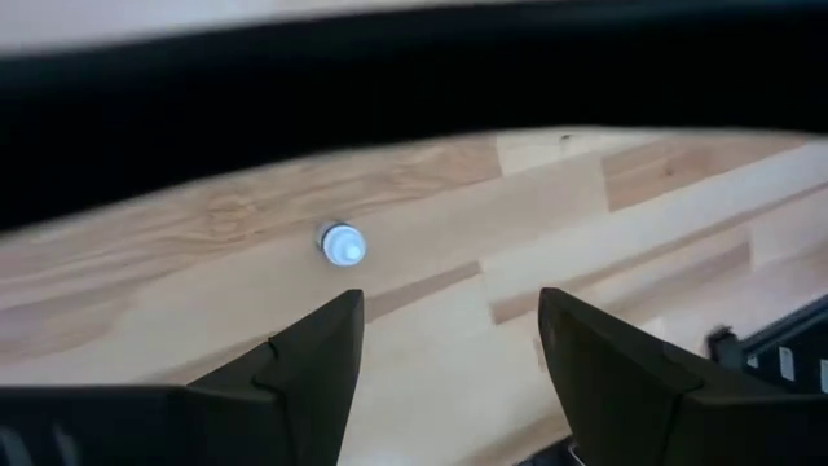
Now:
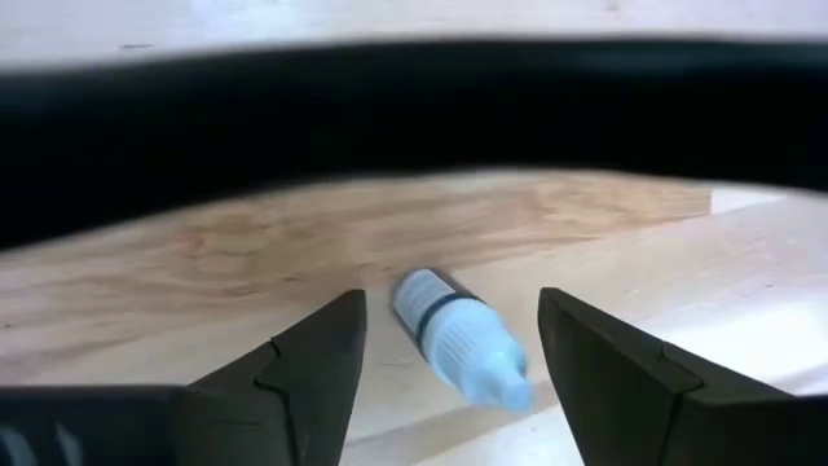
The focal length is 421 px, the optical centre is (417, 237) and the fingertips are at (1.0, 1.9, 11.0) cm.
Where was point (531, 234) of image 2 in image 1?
[387, 198]
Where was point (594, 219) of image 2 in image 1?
[424, 186]
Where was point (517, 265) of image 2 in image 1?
[382, 218]
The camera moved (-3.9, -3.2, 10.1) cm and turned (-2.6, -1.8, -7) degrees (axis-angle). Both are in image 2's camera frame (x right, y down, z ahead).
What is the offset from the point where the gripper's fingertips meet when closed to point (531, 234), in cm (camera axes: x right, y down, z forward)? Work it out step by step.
Match in image 1: (387, 198)
Lens distortion: small
Without the rotation = (387, 198) rotated by (2.6, 1.8, 7) degrees = (406, 176)
Disparity in x = 406 - 531 = -125 px
Pixels from centre = 406 - 417 = -11 px
Depth = (focal length * move right - pixels from centre * move ahead) / disparity = (421 * (-3.9) - (-11) * 10.1) / (-125) = (-1641.9 - (-111.1)) / (-125) = -1530.8 / (-125) = 12.2 cm
Right of the camera = (x - centre x) * depth / focal length = (531 - 417) * 12.2 / 421 = 3.3 cm
Down from the camera = (y - centre y) * depth / focal length = (234 - 237) * 12.2 / 421 = -0.1 cm
Offset = (right, down, depth) - fingertips = (3.3, -0.1, 12.2) - (1.0, 1.9, 11.0) = (2.3, -2.0, 1.2) cm
Would closing now pinch that exact spot? no
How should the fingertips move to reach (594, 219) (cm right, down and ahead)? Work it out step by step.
Match in image 1: (424, 186)
Lens distortion: small
Without the rotation = (424, 186) rotated by (2.6, 1.8, 7) degrees = (445, 169)
Disparity in x = 445 - 594 = -149 px
Pixels from centre = 445 - 417 = 28 px
Depth = (focal length * move right - pixels from centre * move ahead) / disparity = (421 * (-3.9) - 28 * 10.1) / (-149) = (-1641.9 - 282.8) / (-149) = -1924.7 / (-149) = 12.9 cm
Right of the camera = (x - centre x) * depth / focal length = (594 - 417) * 12.9 / 421 = 5.4 cm
Down from the camera = (y - centre y) * depth / focal length = (219 - 237) * 12.9 / 421 = -0.6 cm
Offset = (right, down, depth) - fingertips = (5.4, -0.6, 12.9) - (1.0, 1.9, 11.0) = (4.4, -2.5, 1.9) cm
Would closing now pinch that exact spot? no
